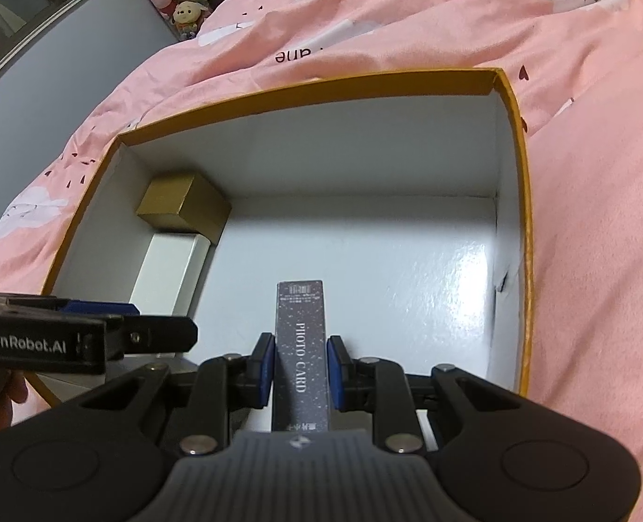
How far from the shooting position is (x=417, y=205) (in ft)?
0.820

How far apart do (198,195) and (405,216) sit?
16.9 cm

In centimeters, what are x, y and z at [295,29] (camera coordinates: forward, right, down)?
(41.3, -3.2, -32.5)

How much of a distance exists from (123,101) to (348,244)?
502 millimetres

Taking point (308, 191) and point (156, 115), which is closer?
point (308, 191)

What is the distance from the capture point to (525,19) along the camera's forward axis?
281 millimetres

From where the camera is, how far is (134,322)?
0.142 meters

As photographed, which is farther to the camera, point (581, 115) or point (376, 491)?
point (581, 115)

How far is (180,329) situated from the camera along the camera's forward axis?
0.536ft

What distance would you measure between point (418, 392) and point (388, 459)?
0.129ft

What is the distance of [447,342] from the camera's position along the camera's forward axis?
0.205 metres

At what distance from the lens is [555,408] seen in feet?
0.369

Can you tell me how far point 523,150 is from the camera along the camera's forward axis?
0.115 metres

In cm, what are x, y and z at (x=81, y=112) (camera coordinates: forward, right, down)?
(119.3, -106.9, -67.4)

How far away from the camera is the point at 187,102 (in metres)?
0.390

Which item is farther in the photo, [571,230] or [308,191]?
[308,191]

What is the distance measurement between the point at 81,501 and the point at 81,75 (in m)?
1.774
